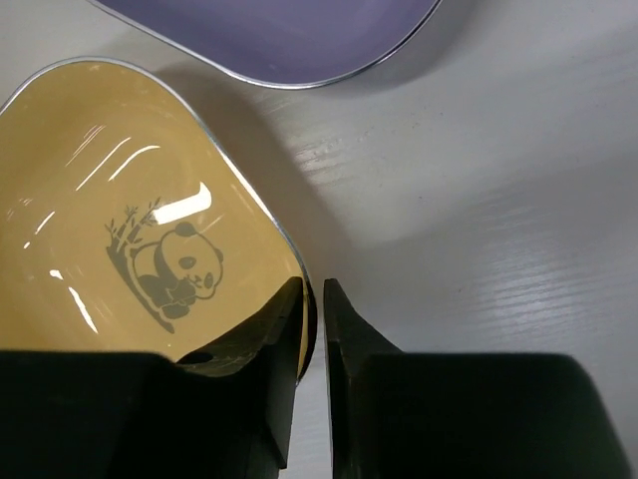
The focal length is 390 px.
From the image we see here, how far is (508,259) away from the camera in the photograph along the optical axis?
14.7cm

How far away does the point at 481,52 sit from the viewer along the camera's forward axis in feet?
0.441

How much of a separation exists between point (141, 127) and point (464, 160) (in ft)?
0.413

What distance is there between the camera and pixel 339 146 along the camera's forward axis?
150 mm

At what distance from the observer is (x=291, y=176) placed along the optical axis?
0.511 ft

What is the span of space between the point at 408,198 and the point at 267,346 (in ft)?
0.291

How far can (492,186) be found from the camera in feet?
0.469

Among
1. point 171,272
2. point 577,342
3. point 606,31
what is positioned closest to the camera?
point 606,31

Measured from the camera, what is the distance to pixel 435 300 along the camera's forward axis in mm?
156

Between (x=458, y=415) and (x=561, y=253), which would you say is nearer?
(x=458, y=415)

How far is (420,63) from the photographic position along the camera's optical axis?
13.9 centimetres

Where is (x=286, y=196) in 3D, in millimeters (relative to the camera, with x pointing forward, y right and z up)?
(158, -17, 16)

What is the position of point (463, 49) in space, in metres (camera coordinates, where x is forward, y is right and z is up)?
(0.135, 0.047, 0.065)

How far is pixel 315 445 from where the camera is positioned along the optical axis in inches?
7.11

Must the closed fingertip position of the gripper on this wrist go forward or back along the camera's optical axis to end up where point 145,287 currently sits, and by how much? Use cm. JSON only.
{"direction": "forward", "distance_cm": 2.4}

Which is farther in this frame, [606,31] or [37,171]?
[37,171]

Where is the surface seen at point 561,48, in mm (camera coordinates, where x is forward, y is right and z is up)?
(130, 79, 63)

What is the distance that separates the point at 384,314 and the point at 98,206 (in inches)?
5.16

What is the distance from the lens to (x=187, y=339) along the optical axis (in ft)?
0.572

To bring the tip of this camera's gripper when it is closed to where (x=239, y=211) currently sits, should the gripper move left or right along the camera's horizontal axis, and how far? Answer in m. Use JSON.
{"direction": "left", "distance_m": 0.029}

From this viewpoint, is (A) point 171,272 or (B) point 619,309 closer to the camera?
(B) point 619,309

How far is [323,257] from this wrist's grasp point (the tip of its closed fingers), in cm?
1.6

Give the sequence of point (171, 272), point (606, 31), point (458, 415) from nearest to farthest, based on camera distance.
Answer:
point (458, 415)
point (606, 31)
point (171, 272)

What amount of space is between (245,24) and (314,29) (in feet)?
0.087

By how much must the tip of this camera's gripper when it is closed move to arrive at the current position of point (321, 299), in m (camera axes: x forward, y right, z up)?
(0.015, 0.003, -0.007)

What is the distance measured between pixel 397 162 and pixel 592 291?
0.087 meters
